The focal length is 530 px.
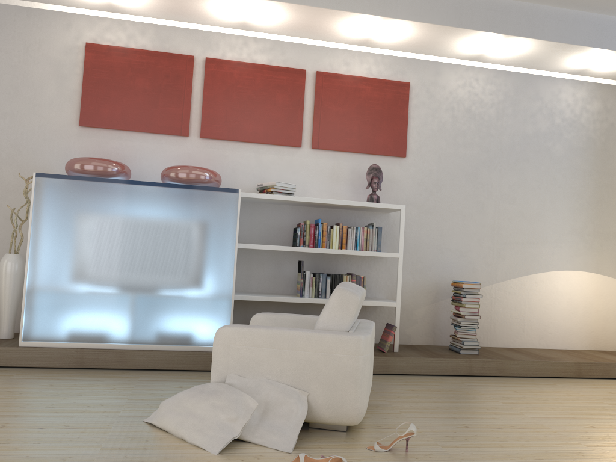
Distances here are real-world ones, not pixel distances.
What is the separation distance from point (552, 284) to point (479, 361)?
158 cm

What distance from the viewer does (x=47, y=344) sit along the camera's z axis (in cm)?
427

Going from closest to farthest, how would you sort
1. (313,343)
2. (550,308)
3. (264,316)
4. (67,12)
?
1. (313,343)
2. (264,316)
3. (67,12)
4. (550,308)

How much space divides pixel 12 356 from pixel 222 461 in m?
2.51

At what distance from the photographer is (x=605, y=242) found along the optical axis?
6010 millimetres

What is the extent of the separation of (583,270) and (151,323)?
464 centimetres

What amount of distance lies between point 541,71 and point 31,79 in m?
5.27

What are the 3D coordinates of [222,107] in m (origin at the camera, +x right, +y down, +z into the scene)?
(-0.84, -1.21, 5.24)

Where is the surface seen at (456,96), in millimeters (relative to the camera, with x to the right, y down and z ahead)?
(1603, -1448, 5744)

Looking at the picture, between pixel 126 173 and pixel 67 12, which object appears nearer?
pixel 126 173

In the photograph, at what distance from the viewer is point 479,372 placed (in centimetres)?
491

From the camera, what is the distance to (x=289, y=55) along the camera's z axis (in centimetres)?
542

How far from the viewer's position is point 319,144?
540 cm

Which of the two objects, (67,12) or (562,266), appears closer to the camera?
(67,12)

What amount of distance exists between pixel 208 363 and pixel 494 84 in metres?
4.17

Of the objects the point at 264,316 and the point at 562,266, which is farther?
the point at 562,266

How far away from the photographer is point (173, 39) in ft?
17.1

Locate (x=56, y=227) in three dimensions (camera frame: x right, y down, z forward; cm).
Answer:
(-204, -3, 432)

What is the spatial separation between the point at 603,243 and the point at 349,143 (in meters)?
3.13

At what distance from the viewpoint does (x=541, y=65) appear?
5797 mm

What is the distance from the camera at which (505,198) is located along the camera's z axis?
580cm

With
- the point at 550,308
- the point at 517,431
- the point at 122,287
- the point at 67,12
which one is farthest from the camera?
the point at 550,308

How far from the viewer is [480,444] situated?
9.95ft
